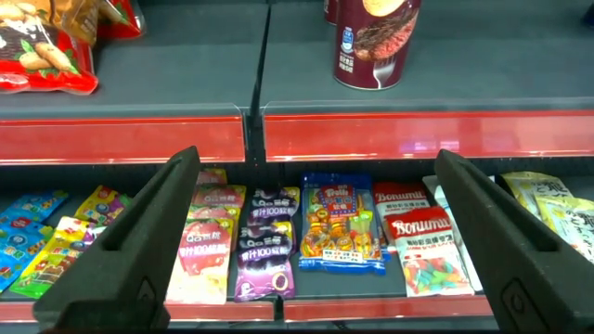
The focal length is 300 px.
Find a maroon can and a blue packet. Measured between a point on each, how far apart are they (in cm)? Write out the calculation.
Maroon can: pixel (376, 21), depth ≈ 23.7 cm
Blue packet: pixel (341, 249), depth ≈ 59.7 cm
Difference across the image ≈ 27.3 cm
Depth difference = 59.7 − 23.7 = 36.0 cm
Distance = √(difference across the image² + depth difference²) = √(27.3² + 36.0²) = 45.2 cm
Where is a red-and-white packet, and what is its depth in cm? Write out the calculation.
Location: (421, 232)
Edge pixels: (417, 209), (440, 294)
Size in pixels = √((440 − 417)² + (294 − 209)²) = 88 px
Real size ≈ 16.9 cm
Distance = focal length × real size ÷ size in pixels = 300 × 16.9 ÷ 88 = 57.6 cm
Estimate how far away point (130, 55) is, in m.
0.358
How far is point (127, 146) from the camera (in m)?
0.274
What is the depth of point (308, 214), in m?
0.647
